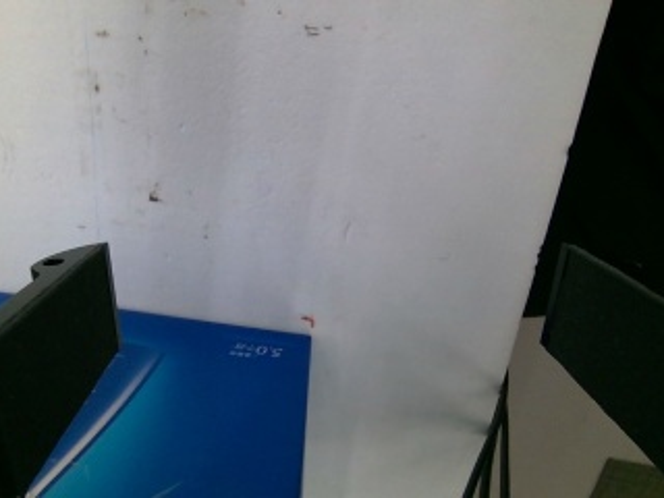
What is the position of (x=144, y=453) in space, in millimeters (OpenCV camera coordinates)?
(-86, 94, 198)

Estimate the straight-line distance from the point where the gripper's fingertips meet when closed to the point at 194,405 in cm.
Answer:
16.0

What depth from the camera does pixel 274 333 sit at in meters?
0.318

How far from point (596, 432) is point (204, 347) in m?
1.217

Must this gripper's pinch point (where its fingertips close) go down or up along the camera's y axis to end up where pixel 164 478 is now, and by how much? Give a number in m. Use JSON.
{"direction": "down", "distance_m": 0.092}

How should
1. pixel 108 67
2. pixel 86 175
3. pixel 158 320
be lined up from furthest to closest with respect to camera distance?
pixel 158 320 → pixel 86 175 → pixel 108 67

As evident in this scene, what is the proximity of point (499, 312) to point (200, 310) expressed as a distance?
8.23 inches

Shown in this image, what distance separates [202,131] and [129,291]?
127mm

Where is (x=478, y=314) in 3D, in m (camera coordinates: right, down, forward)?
(0.100, 0.045, 0.321)

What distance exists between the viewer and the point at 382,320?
12.67 inches

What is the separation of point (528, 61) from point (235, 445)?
26.5 centimetres

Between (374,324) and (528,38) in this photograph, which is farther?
(374,324)

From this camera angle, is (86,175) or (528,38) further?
(86,175)

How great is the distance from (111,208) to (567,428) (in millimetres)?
1235

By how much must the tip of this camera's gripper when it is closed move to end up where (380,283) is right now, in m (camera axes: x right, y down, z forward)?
(0.034, 0.016, 0.199)

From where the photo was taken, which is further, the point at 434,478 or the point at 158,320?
the point at 434,478

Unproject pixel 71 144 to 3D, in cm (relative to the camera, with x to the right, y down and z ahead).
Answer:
(-17.1, -6.9, 28.0)

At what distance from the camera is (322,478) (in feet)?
1.200

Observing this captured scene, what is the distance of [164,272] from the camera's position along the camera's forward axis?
0.309 m

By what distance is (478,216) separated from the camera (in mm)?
299

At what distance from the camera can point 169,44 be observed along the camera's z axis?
0.263 metres

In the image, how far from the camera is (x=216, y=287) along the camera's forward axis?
0.313m

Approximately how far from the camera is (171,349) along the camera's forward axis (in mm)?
279

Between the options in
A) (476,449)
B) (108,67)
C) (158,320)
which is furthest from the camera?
(476,449)

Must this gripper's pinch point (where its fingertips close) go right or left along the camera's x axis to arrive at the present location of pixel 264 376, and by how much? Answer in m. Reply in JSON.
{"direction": "left", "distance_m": 0.040}

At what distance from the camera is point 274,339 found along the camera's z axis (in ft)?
1.023

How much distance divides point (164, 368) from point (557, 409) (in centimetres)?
114.5
